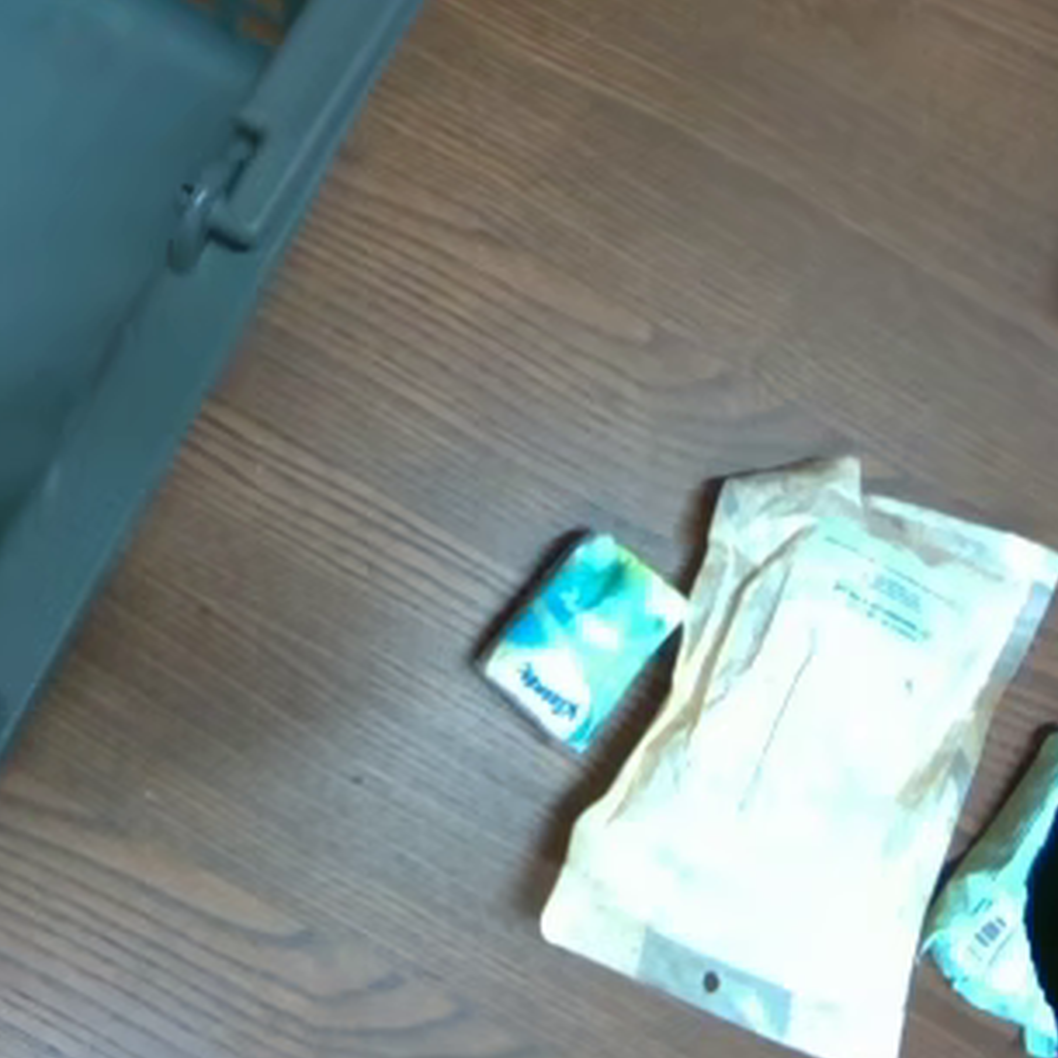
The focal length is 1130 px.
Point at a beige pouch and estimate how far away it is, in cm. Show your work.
Position in the image: (761, 844)
Endpoints: (708, 1007), (921, 510)
Span in the image = sqrt((921 - 708)^2 + (1007 - 510)^2) = 541 px
Actual span: about 22.1 cm
Distance from the camera = focal length * actual span / span in the image = 1130 * 22.1 / 541 = 46.2 cm
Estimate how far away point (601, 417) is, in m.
0.482
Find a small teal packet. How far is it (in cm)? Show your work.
Position in the image: (598, 619)
Endpoints: (527, 712), (640, 562)
Span in the image = sqrt((640 - 527)^2 + (712 - 562)^2) = 188 px
Actual span: about 7.3 cm
Distance from the camera = focal length * actual span / span in the image = 1130 * 7.3 / 188 = 43.9 cm
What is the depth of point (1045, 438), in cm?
51.1
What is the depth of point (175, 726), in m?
0.441
